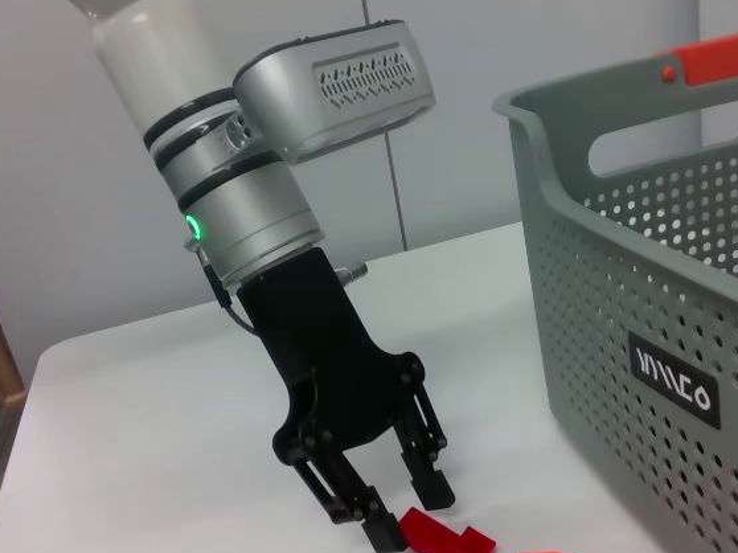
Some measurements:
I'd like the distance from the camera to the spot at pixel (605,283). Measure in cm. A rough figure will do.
35 centimetres from the camera.
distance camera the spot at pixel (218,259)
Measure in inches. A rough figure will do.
Its depth is about 15 inches.
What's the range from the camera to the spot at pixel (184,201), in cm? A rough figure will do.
About 39 centimetres.
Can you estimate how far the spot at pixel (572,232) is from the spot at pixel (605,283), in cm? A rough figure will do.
Just about 3 centimetres.
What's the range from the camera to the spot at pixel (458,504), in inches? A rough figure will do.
17 inches.
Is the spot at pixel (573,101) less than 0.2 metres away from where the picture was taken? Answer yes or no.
no
